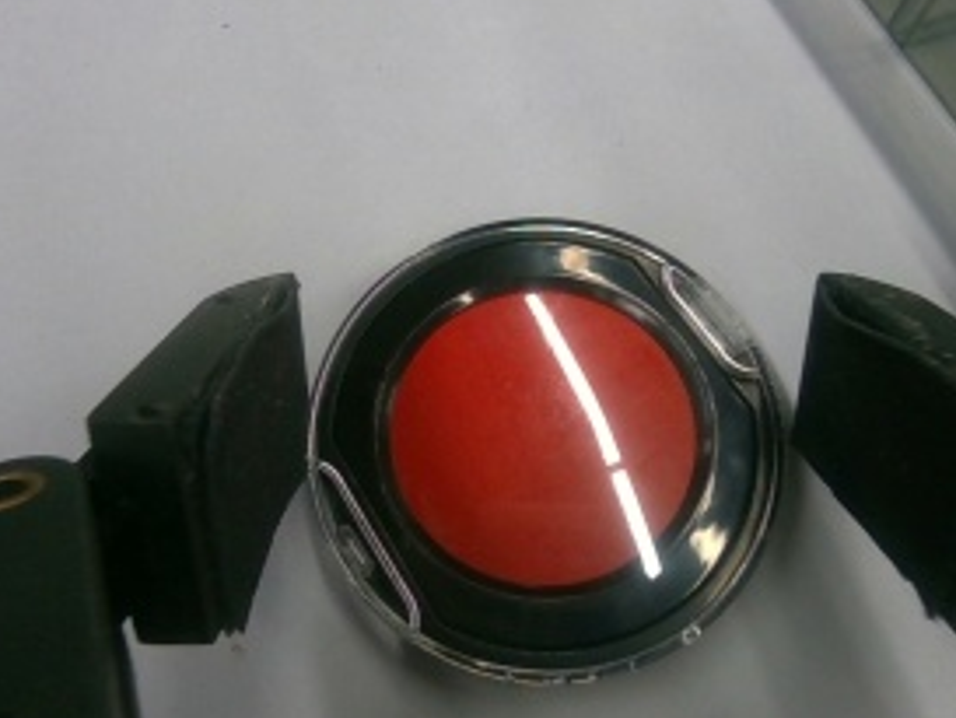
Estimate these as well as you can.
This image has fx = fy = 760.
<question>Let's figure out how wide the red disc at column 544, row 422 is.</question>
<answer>4 centimetres wide.</answer>
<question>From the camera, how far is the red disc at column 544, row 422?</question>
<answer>Maybe 9 centimetres.</answer>
